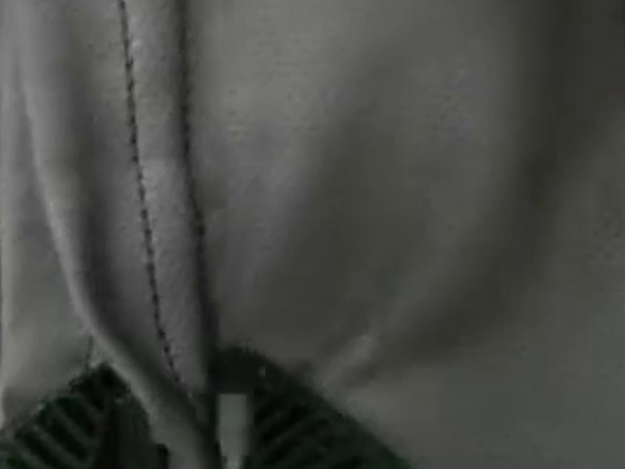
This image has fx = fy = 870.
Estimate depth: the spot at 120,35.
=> 10.0 centimetres
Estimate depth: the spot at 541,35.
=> 10.7 centimetres
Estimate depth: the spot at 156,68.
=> 10.1 centimetres
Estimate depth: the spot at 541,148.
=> 11.1 centimetres
